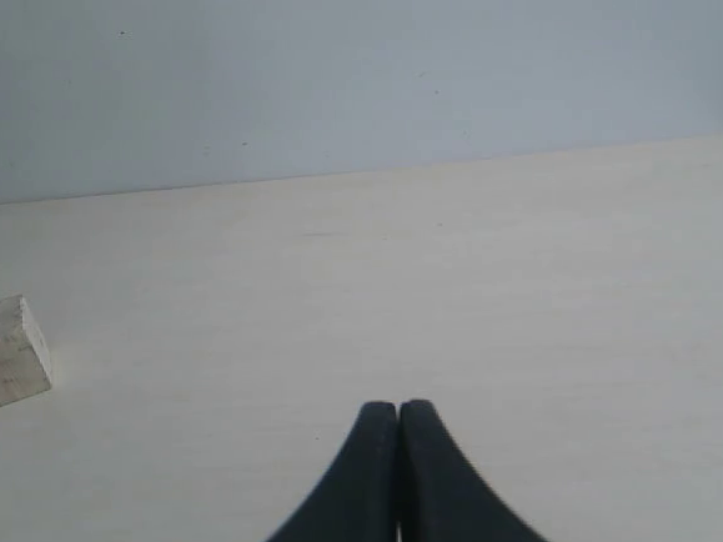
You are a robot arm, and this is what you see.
(1) Lateral offset, tool tip to the wood cube?
Solution: 236 mm to the left.
(2) Give the along-axis distance from the fingertip plane to the wood cube.
Solution: 257 mm.
